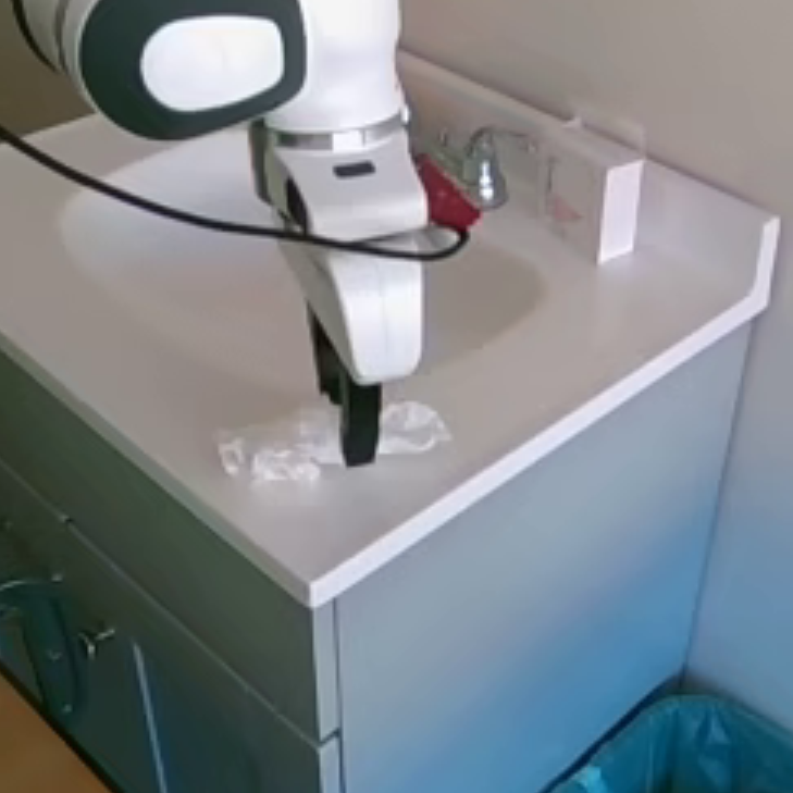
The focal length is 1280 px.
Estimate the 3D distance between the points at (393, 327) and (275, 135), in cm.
12.0
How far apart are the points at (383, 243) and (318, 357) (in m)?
0.168
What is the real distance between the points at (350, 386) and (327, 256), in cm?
10.8
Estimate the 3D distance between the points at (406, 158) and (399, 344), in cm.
10.1
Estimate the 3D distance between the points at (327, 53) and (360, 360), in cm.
15.9
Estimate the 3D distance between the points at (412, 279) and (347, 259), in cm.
3.6
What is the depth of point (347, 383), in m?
0.742
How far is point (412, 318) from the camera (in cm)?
67.8
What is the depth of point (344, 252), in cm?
66.2
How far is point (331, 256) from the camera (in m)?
0.661
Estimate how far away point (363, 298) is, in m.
0.665
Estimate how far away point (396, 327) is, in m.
0.677
